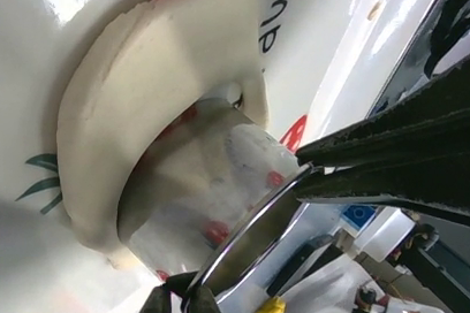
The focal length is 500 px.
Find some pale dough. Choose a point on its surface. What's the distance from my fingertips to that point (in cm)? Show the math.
Where the fingertips would meet: pixel (179, 292), depth ≈ 14.9 cm
Pale dough: pixel (176, 47), depth ≈ 10.1 cm
Ahead = object depth - fingertip depth = 10.1 - 14.9 = -4.8 cm
Right of the fingertips ≈ 0.0 cm
Down from the fingertips ≈ -5.6 cm
Straight-line distance = sqrt(ahead^2 + right^2 + down^2) = sqrt((-4.8)^2 + 0.0^2 + (-5.6)^2) = 7.4 cm
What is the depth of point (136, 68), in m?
0.096
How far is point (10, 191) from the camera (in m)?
0.103
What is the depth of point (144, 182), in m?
0.134
